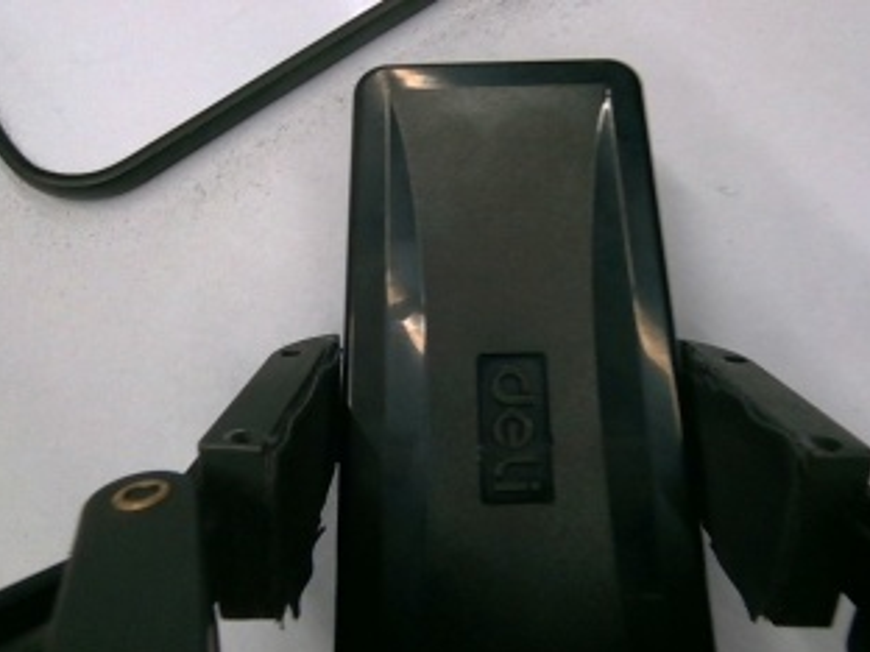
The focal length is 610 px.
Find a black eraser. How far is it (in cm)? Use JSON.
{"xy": [500, 346], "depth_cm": 8.0}
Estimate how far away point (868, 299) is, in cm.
12.0
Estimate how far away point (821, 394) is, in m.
0.114
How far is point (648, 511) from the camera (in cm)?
7.4
